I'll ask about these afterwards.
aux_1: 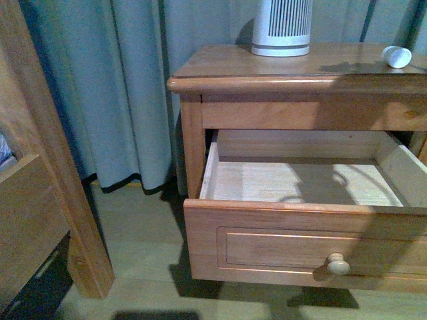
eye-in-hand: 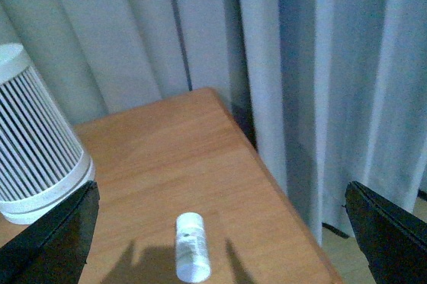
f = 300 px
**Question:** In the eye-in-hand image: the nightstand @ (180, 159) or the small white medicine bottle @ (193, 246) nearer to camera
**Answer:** the small white medicine bottle

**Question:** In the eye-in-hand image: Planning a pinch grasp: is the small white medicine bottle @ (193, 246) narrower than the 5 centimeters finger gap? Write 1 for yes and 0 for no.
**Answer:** 1

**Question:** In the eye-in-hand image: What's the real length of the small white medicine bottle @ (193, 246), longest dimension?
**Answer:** 6.4 centimeters

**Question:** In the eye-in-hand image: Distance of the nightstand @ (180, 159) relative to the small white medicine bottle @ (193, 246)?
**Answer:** 15.5 centimeters

